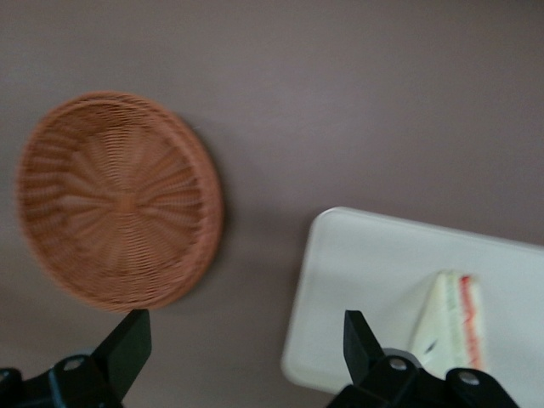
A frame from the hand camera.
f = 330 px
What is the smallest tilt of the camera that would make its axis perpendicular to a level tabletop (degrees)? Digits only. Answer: 11
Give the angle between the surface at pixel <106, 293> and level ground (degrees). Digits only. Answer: 57
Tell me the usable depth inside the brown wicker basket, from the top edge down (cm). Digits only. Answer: 5
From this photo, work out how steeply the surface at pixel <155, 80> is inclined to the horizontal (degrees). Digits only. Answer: 0
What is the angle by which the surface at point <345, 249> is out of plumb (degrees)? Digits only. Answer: 90
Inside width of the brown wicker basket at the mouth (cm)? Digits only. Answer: 27
